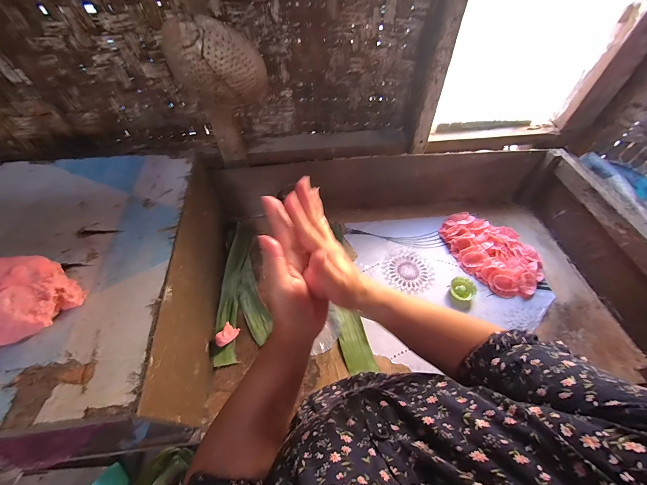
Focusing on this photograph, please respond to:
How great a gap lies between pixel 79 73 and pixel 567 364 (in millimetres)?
1029

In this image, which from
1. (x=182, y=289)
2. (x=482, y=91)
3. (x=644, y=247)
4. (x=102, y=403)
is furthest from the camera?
(x=482, y=91)

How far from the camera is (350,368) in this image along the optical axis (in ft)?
1.938

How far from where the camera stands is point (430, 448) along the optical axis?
240 millimetres

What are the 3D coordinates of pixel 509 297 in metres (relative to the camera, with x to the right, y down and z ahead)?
(0.452, 0.133, 0.684)

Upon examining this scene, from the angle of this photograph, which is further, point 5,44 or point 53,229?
point 5,44

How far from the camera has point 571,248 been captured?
74.5 centimetres

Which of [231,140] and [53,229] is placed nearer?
[53,229]

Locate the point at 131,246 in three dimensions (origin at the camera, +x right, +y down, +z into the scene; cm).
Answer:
(-33.1, 0.7, 48.5)

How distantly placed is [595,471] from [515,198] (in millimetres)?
827

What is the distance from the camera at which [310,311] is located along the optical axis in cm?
29.4

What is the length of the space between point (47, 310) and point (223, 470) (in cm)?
32.4

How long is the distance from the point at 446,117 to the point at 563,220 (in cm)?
83.9

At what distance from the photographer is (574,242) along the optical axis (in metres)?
0.738

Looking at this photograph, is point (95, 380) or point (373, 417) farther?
point (95, 380)

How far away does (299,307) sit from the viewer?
28.3 centimetres

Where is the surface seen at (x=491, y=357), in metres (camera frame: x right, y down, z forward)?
(0.183, 0.126, 0.306)

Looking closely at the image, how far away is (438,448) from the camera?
9.26 inches

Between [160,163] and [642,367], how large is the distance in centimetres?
109.5

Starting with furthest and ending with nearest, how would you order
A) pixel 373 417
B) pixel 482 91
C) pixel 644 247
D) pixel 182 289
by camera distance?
pixel 482 91
pixel 644 247
pixel 182 289
pixel 373 417

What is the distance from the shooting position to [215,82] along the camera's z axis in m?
0.517

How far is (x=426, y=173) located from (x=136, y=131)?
848 mm

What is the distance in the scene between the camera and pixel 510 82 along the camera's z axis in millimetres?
1057
